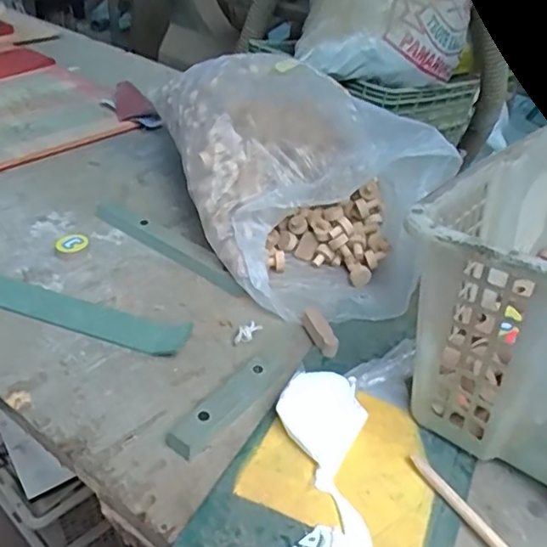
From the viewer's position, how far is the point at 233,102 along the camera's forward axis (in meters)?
0.58

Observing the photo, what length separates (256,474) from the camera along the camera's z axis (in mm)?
384

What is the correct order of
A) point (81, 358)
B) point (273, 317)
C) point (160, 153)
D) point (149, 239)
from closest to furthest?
point (81, 358) → point (273, 317) → point (149, 239) → point (160, 153)

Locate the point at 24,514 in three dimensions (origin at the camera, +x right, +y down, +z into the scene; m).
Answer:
(-0.375, 0.362, 0.883)

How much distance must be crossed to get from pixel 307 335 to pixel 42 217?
30.5 centimetres

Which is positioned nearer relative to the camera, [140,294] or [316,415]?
[316,415]

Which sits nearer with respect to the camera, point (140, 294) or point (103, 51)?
point (140, 294)

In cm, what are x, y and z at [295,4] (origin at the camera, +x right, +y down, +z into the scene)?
(6.4, -79.3, 173.2)

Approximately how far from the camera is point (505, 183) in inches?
17.26

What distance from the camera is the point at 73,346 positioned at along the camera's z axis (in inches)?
18.24

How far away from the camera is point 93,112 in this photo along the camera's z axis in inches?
31.98

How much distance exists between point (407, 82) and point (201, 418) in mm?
1030

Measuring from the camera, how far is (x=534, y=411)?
36.4 centimetres

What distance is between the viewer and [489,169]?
42.0 cm

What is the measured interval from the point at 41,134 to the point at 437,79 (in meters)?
0.88

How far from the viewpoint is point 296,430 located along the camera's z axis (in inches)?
15.75

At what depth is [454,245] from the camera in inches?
12.78

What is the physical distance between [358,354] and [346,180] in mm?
154

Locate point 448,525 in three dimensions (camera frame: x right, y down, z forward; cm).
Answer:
(11.0, 15.8, 36.8)

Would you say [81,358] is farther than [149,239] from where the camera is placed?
No

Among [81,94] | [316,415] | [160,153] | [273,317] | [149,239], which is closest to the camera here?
[316,415]

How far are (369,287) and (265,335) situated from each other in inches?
4.81

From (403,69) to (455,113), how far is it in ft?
1.17
